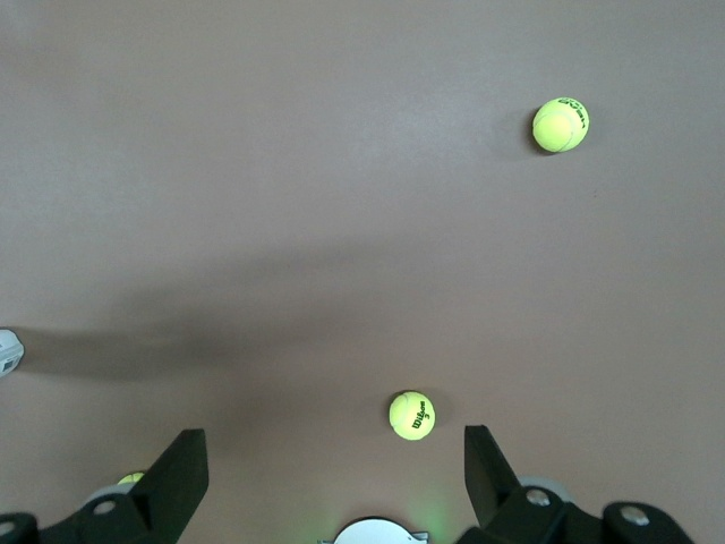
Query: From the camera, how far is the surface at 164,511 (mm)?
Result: 121
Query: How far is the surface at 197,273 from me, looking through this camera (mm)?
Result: 648
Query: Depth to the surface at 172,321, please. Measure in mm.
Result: 666
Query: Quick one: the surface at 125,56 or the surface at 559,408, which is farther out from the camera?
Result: surface at 559,408
